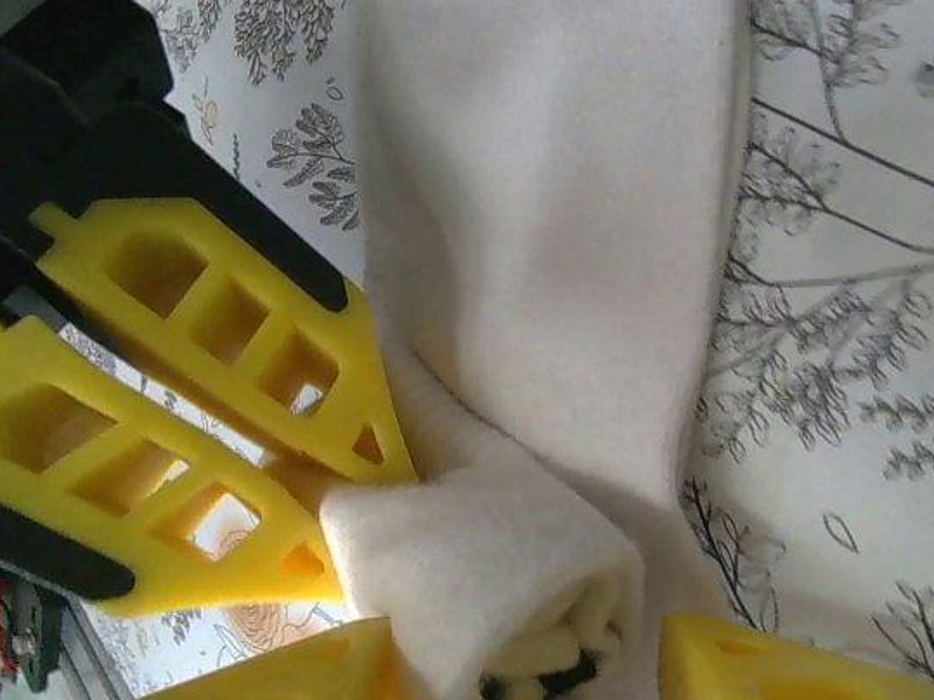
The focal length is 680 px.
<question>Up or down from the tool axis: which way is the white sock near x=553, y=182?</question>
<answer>up</answer>
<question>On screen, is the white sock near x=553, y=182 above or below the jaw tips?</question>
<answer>above</answer>
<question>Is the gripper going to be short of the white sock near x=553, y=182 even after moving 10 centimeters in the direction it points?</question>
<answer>no</answer>
